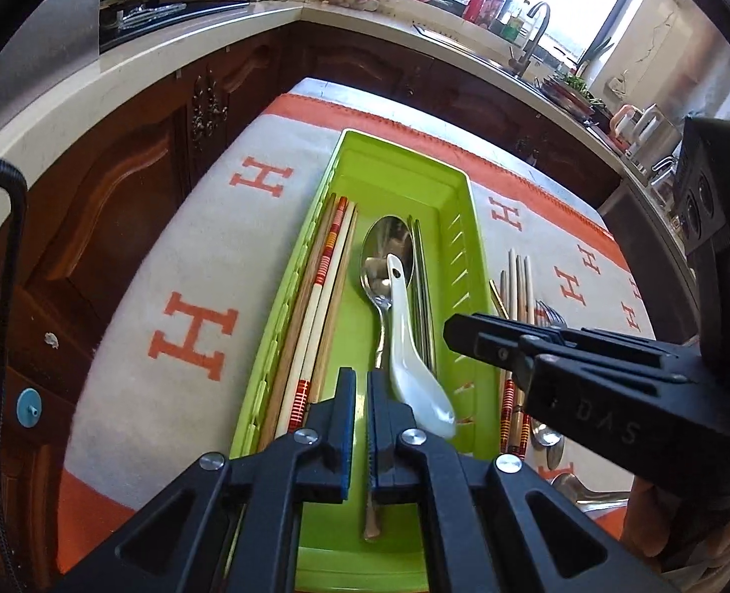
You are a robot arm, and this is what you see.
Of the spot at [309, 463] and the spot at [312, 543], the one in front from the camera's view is the spot at [309, 463].
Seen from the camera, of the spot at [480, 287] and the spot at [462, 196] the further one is the spot at [462, 196].
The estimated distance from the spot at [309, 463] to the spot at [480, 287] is 158 millimeters.
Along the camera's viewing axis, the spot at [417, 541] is 132 millimeters out.
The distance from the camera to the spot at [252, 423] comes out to 118 millimeters.
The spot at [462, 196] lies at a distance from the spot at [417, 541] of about 270 millimeters.
